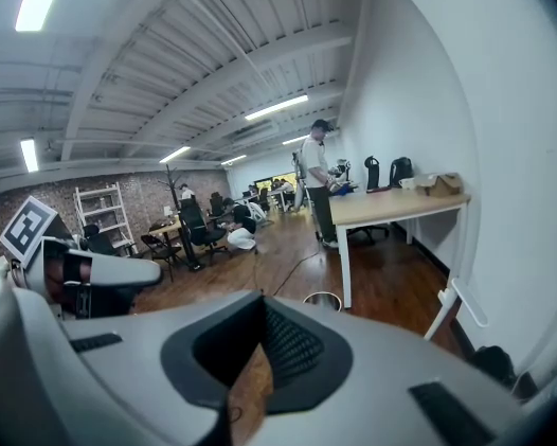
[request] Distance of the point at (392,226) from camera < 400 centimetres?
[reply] yes
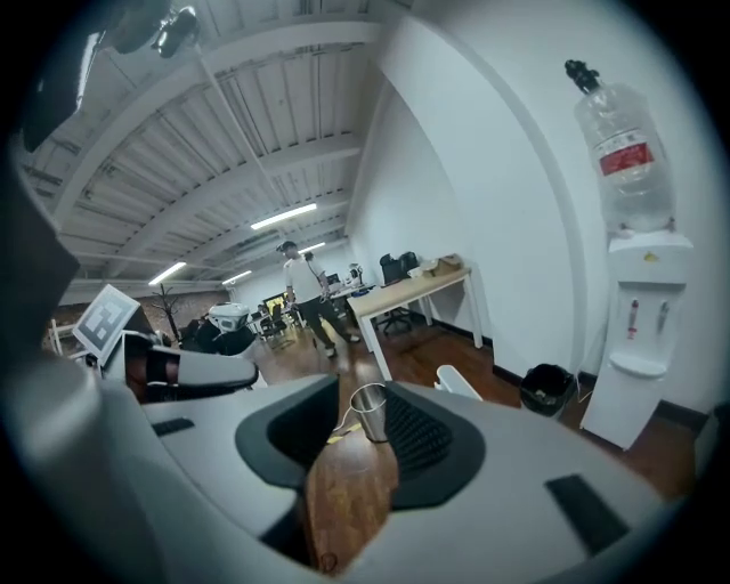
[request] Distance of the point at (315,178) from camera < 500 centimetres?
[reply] yes
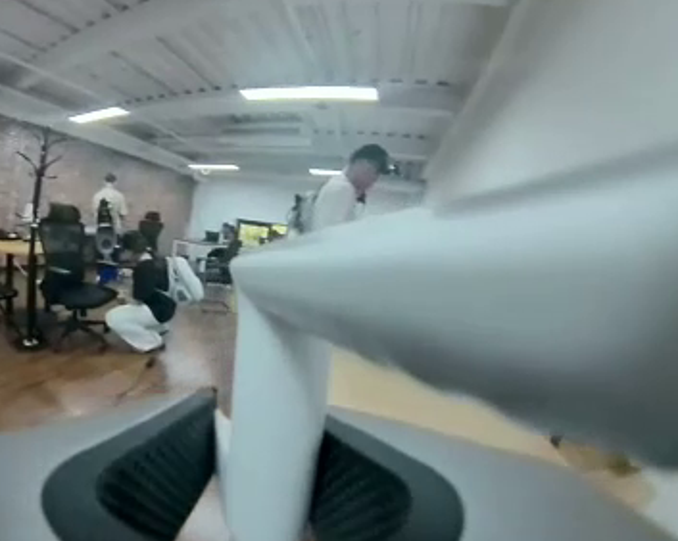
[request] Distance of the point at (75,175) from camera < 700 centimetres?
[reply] yes
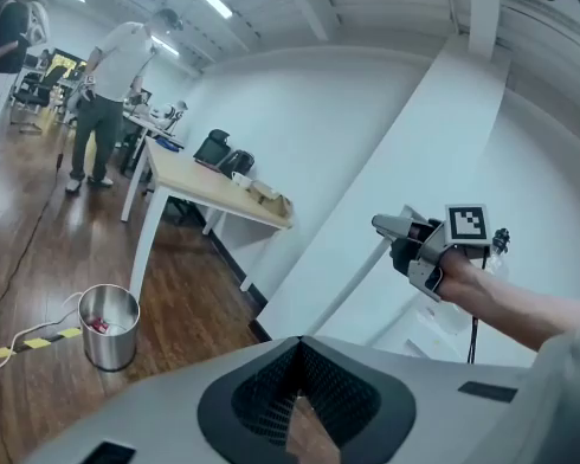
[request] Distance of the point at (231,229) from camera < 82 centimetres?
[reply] no
